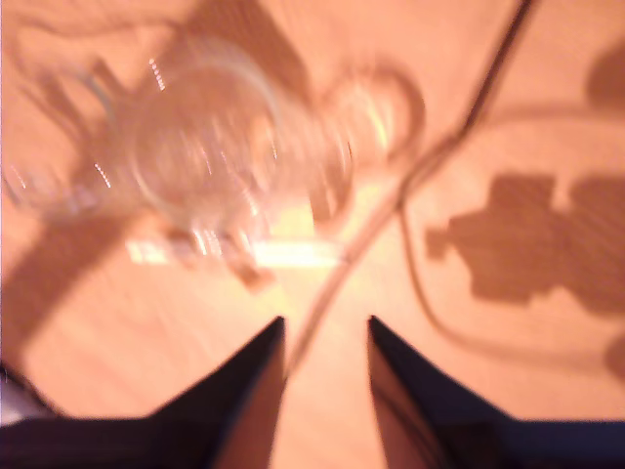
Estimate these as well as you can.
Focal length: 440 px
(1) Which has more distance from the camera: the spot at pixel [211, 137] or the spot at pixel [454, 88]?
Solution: the spot at pixel [211, 137]
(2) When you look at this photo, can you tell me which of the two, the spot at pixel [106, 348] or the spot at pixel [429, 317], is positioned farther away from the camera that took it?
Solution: the spot at pixel [106, 348]
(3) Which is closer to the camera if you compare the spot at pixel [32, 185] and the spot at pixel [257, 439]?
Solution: the spot at pixel [257, 439]
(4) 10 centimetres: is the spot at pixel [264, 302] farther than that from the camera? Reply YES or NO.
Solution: YES
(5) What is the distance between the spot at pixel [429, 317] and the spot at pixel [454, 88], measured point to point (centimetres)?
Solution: 12.5 centimetres
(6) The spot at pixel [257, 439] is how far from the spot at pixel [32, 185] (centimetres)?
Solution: 31.9 centimetres
